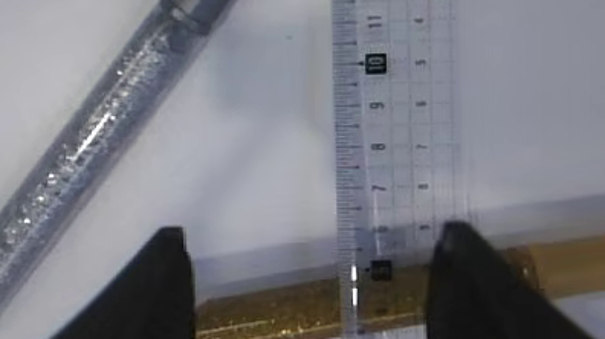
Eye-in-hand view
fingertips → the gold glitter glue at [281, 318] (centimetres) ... 7
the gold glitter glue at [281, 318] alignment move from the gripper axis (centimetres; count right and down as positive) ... (-1, 6)
